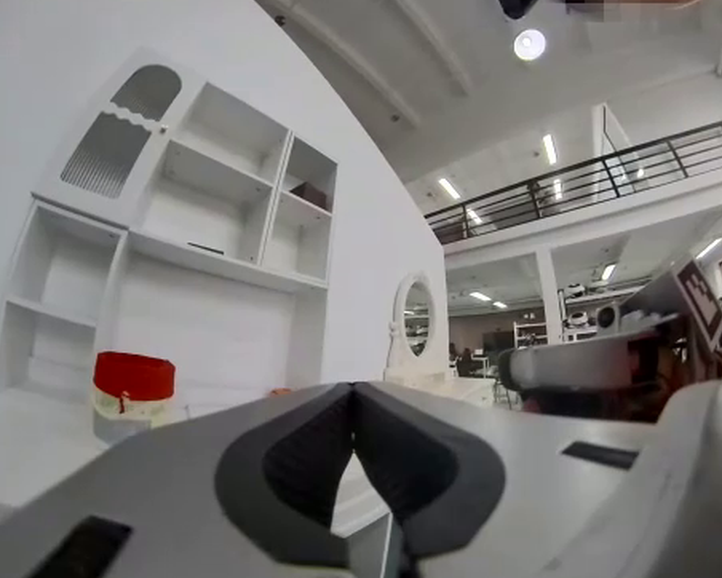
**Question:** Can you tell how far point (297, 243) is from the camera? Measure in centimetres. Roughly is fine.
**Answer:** 109 cm

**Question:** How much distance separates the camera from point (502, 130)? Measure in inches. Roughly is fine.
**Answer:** 105 in

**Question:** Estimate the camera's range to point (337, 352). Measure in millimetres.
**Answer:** 1182 mm

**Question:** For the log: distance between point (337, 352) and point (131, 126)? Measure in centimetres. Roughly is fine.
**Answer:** 121 cm

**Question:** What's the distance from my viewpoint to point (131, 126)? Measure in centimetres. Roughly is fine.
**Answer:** 41 cm

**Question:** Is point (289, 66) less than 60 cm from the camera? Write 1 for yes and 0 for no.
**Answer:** 0

